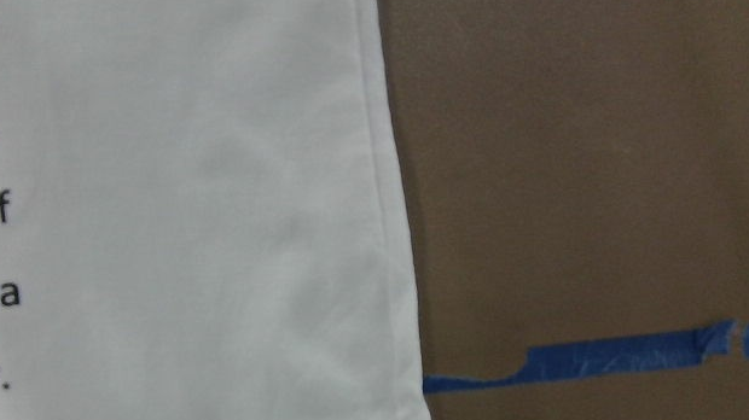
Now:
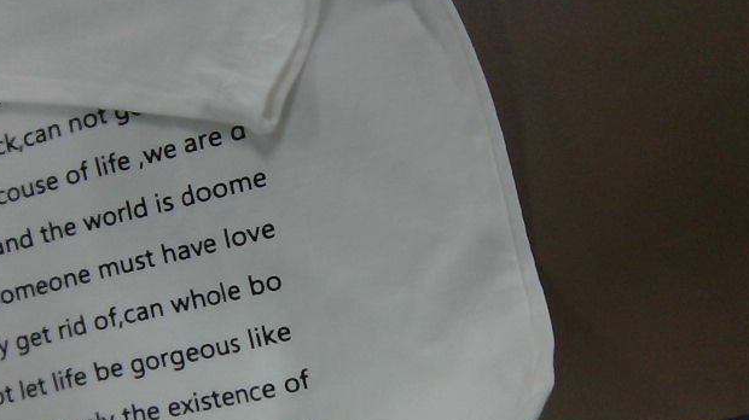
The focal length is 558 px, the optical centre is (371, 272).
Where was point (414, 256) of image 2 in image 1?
[204, 35]
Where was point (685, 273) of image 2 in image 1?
[599, 115]
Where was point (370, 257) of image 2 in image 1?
[134, 27]
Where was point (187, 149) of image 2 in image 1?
out of view
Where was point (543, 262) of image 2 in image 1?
[398, 73]
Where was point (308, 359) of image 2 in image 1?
[16, 178]
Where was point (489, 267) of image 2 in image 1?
[317, 66]
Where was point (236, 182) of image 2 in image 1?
out of view
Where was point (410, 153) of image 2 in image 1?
out of view
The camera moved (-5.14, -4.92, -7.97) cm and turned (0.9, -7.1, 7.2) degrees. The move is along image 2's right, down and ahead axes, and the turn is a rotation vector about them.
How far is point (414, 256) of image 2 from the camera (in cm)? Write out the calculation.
Match in image 1: (204, 35)
Lens distortion: small
With the camera's turn undone = (204, 35) rotated by (-0.9, 7.1, -7.2) degrees = (251, 70)
Disparity in y = 70 − 256 = -186 px
Pixels from centre = 70 − 272 = -202 px
Depth = (focal length × move down − pixels from centre × move ahead) ÷ disparity = (558 × (-4.92) − (-202) × (-7.97)) ÷ (-186) = (-2745.36 − 1609.94) ÷ (-186) = -4355.3 ÷ (-186) = 23.4 cm
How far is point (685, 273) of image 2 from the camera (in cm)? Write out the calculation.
Match in image 1: (599, 115)
Lens distortion: small
With the camera's turn undone = (599, 115) rotated by (-0.9, 7.1, -7.2) degrees = (660, 82)
Disparity in y = 82 − 273 = -191 px
Pixels from centre = 82 − 272 = -190 px
Depth = (focal length × move down − pixels from centre × move ahead) ÷ disparity = (558 × (-4.92) − (-190) × (-7.97)) ÷ (-191) = (-2745.36 − 1514.3) ÷ (-191) = -4259.66 ÷ (-191) = 22.3 cm
